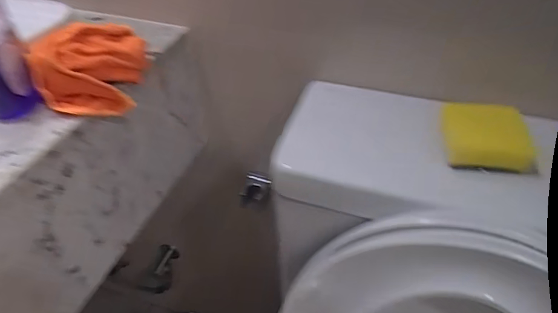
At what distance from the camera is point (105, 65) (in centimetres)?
43.3

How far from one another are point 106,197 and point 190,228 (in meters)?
0.532

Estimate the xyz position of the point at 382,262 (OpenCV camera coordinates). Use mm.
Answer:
(95, 97, 388)

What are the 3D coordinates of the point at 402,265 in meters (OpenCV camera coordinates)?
(0.112, 0.098, 0.381)

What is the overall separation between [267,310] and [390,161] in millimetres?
781

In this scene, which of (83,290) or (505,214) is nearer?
(505,214)

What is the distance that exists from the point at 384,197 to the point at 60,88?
13.08 inches

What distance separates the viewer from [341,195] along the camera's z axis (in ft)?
1.374

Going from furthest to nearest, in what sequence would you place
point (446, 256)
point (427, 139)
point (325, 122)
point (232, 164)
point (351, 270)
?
point (232, 164) > point (325, 122) > point (427, 139) > point (351, 270) > point (446, 256)

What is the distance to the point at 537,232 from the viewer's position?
0.363 meters

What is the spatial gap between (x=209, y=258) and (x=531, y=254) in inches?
31.66

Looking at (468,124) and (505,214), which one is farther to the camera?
(468,124)

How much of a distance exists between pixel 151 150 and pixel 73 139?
14.1cm

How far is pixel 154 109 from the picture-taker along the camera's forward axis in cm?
52.3

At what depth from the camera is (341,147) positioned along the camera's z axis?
46.4 cm

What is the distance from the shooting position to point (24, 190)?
36.6cm

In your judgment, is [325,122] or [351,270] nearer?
[351,270]

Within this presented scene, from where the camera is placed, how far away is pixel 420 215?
0.388 metres

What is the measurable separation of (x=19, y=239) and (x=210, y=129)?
1.176 feet

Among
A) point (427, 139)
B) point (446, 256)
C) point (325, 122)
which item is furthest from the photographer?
point (325, 122)

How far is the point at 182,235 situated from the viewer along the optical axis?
100.4cm

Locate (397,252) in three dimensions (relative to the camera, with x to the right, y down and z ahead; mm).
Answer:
(106, 86, 378)

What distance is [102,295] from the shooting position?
3.911ft
